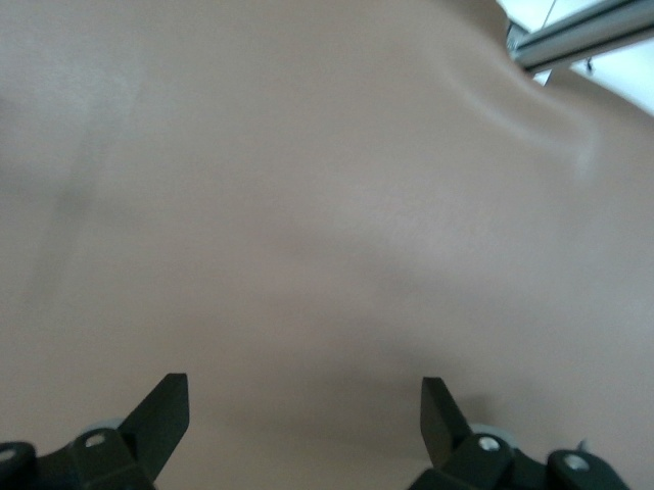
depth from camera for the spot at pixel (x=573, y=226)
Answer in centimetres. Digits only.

56.9

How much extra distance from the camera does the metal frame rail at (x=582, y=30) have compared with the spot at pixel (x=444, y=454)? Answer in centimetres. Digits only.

28.2

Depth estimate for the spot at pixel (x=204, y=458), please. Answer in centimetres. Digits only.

51.1

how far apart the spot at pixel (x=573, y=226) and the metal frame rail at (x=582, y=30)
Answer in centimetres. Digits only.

26.8

